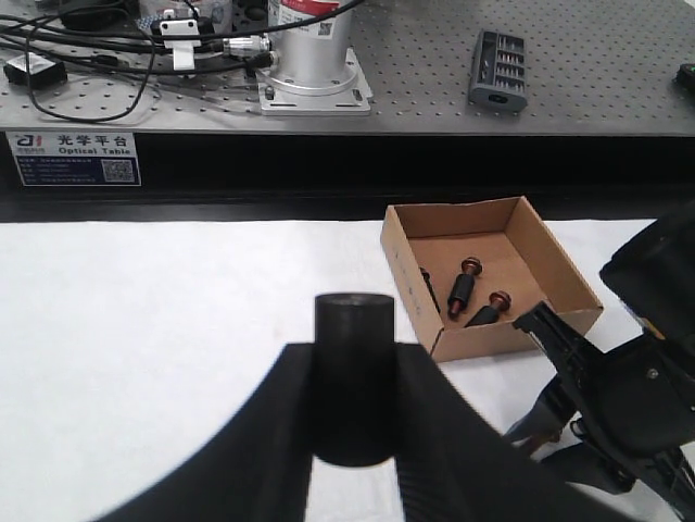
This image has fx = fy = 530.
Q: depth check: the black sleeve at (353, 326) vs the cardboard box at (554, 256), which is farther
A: cardboard box
